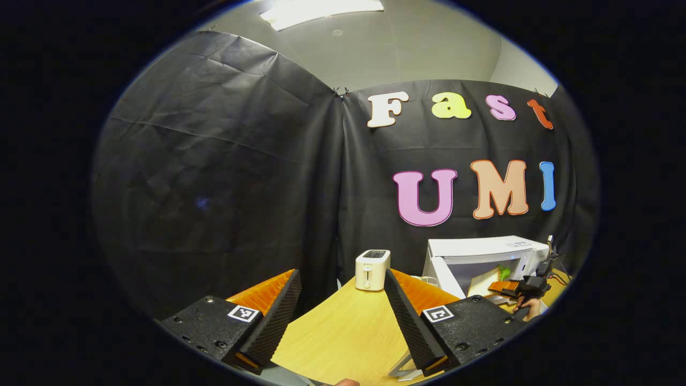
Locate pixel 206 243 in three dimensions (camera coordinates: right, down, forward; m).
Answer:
(-0.363, 0.144, 0.333)

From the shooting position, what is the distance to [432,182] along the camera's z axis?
2.336ft

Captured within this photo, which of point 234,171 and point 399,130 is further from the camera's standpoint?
point 399,130

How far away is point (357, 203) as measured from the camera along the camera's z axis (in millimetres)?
882

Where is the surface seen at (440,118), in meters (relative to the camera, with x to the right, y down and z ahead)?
(0.526, -0.472, 0.718)

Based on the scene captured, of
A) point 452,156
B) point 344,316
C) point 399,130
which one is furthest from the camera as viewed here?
point 399,130

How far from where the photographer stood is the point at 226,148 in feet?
1.324

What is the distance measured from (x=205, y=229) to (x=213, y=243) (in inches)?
1.85

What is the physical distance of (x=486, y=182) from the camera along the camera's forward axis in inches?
22.24

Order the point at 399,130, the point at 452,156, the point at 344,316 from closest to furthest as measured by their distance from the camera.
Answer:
the point at 344,316 < the point at 452,156 < the point at 399,130

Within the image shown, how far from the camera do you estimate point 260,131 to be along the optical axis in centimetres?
51.1

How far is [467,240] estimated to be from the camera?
1.561 ft

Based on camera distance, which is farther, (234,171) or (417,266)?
(417,266)

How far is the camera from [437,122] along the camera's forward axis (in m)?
0.727

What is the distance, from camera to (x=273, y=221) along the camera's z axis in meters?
0.540

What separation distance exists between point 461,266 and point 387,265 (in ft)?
1.153

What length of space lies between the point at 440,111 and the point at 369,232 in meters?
0.853

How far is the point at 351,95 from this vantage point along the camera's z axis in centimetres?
105.4

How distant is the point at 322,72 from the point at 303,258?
168.5cm

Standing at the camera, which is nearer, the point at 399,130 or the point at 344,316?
the point at 344,316

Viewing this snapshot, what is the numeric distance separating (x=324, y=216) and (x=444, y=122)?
832mm

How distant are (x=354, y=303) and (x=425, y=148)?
82.4 centimetres

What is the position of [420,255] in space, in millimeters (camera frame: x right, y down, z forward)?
(373, 325, 714)
